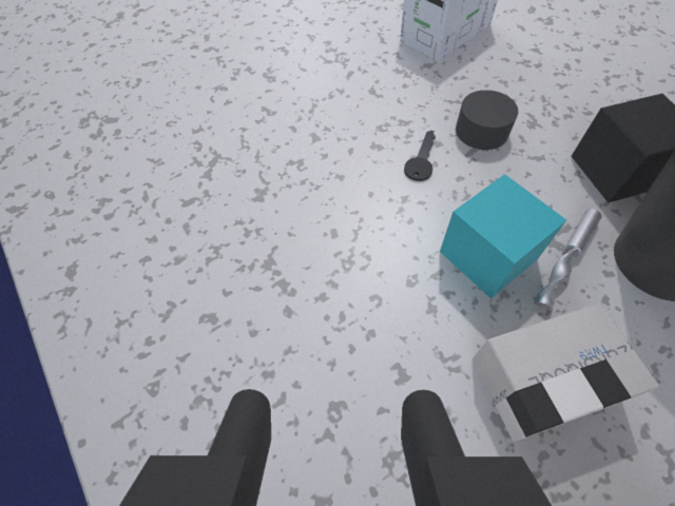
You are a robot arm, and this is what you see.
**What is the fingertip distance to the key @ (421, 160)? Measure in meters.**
about 0.233 m

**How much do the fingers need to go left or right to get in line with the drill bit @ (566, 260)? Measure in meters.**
0.145 m to the right

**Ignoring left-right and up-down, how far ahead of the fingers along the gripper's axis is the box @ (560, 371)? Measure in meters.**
about 0.068 m

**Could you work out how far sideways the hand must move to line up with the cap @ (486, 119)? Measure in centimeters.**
11.2 cm to the right

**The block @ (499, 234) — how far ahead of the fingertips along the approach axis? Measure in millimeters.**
about 112 mm

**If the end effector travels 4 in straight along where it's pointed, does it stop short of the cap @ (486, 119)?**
yes

